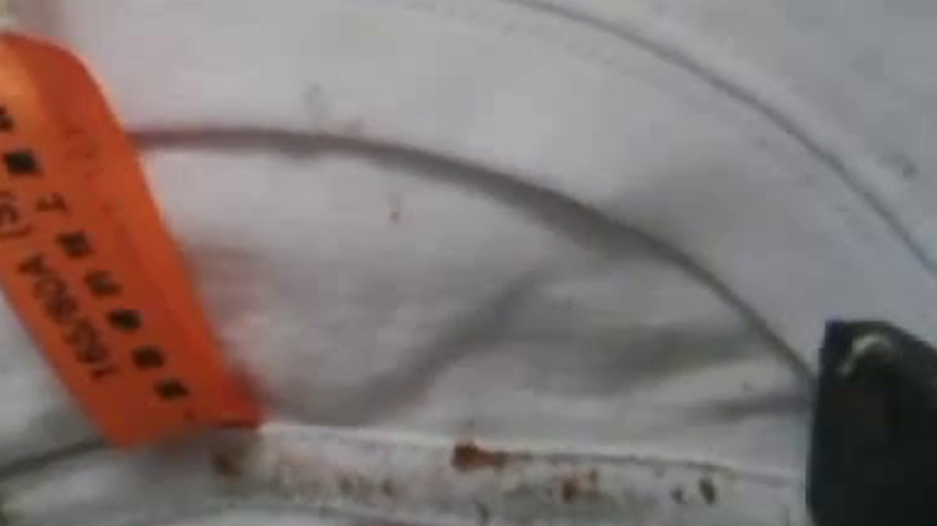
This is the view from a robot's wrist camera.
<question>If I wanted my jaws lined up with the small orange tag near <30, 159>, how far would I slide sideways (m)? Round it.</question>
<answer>Left: 0.03 meters</answer>
